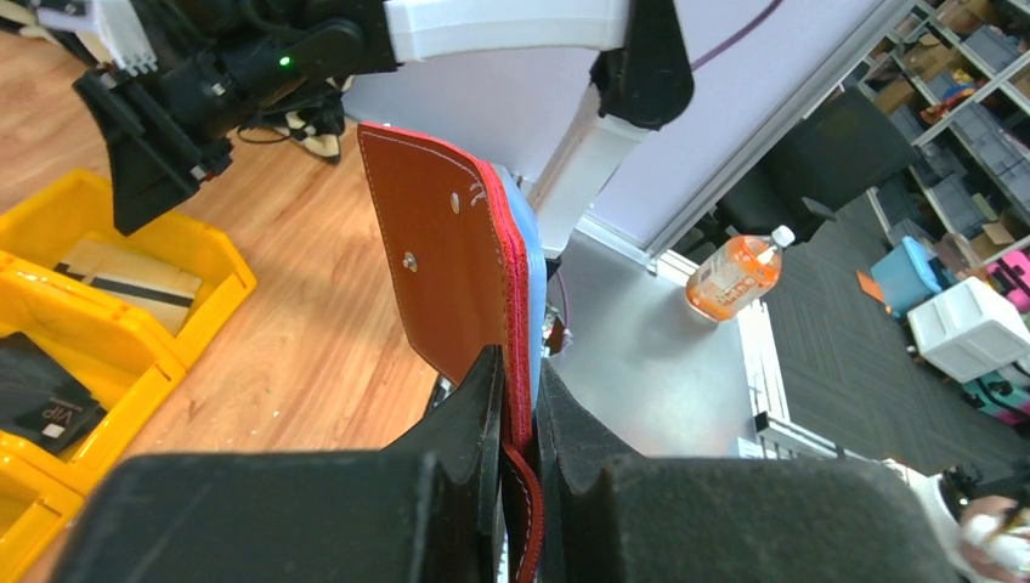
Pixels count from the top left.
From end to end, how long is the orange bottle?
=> 8.1 inches
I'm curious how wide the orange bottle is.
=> 4.1 inches
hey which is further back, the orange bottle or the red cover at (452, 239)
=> The orange bottle
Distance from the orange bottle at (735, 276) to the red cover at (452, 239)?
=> 32.2 inches
